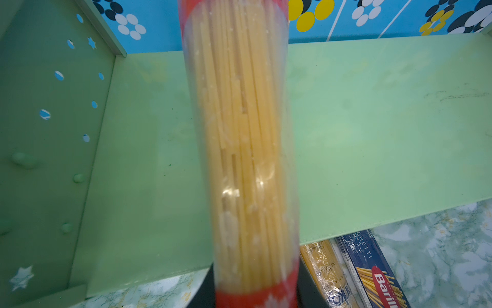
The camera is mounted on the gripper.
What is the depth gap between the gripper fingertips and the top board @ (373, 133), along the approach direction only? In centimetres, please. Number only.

8.7

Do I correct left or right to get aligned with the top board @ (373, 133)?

right

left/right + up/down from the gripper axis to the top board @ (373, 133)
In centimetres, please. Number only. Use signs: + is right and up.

(11.2, 2.1)

